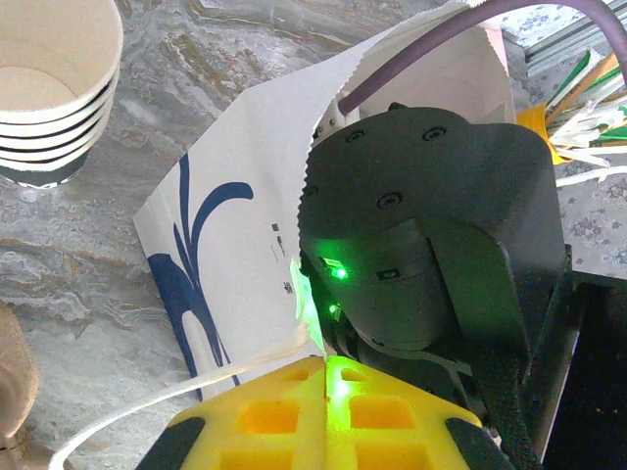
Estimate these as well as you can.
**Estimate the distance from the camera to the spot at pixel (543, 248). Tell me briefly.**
3.8 in from the camera.

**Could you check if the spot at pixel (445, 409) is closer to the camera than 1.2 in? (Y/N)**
N

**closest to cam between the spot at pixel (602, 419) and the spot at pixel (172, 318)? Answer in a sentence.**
The spot at pixel (602, 419) is in front.

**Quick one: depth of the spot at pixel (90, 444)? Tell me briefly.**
Looks like 11.6 in.

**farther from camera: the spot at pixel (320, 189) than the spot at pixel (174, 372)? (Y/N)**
N

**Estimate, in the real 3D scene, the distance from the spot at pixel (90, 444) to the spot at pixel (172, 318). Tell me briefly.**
Best guess: 4.4 in.

